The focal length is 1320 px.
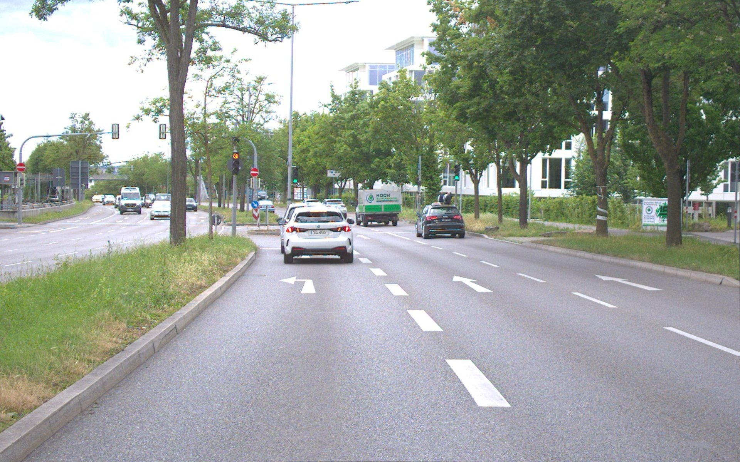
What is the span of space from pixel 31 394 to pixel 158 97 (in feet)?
112

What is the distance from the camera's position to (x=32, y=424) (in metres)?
8.39

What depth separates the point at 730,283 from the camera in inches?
955

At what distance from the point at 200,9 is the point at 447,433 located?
83.3 feet

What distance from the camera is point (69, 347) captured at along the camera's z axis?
11937mm

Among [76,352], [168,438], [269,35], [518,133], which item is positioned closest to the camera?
[168,438]

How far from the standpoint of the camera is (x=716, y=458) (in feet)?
26.6

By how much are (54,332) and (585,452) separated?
614 centimetres

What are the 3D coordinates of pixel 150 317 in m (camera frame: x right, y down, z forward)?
(-2.59, 1.08, 15.81)

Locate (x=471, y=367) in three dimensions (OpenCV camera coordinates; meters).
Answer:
(0.99, 1.34, 12.61)

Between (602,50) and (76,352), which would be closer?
(76,352)

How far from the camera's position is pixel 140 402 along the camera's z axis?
33.5ft

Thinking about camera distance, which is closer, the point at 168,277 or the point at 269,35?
the point at 168,277

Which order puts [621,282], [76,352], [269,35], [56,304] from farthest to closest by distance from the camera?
[269,35], [621,282], [56,304], [76,352]

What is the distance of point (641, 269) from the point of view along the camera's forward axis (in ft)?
98.7

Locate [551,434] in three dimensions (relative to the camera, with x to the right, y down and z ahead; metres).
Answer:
(1.25, 1.40, 8.94)

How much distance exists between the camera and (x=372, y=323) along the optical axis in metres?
17.3

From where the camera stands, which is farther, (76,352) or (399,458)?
(76,352)

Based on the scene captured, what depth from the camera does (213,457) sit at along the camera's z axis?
25.9 ft

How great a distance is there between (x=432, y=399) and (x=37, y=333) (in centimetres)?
427

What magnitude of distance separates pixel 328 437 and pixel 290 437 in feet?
0.86

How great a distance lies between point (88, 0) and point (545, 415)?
90.0 feet

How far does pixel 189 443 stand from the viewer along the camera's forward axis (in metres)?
8.49
